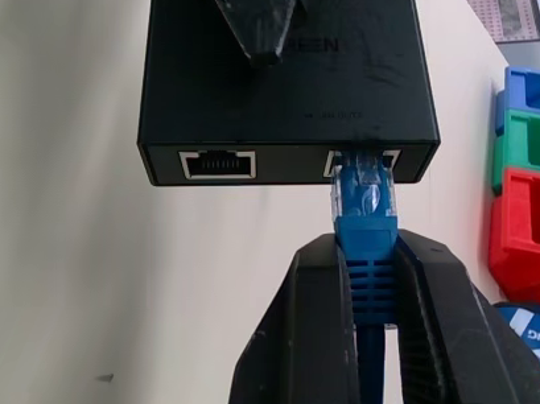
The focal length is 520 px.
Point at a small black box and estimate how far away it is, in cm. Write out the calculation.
Location: (223, 122)
Edge pixels: (145, 74), (427, 74)
Size in pixels = 427 − 145 = 282 px
True size ≈ 6.0 cm
Distance = focal length × true size / size in pixels = 520 × 6.0 / 282 = 11.1 cm
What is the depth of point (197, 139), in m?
0.10
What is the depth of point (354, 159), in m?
0.11
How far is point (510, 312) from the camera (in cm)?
43.4
